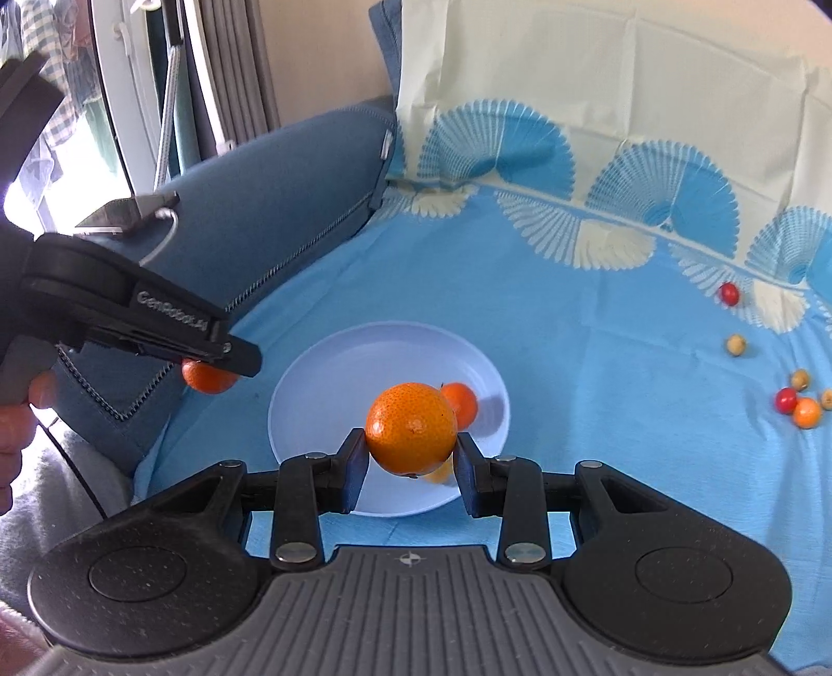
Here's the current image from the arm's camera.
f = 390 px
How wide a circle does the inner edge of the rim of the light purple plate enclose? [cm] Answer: 18.3
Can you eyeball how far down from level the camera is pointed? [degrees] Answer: 44
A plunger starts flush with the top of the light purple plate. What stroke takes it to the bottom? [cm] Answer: 1.9
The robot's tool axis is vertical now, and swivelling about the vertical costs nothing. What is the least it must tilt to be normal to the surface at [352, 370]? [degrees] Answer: 8
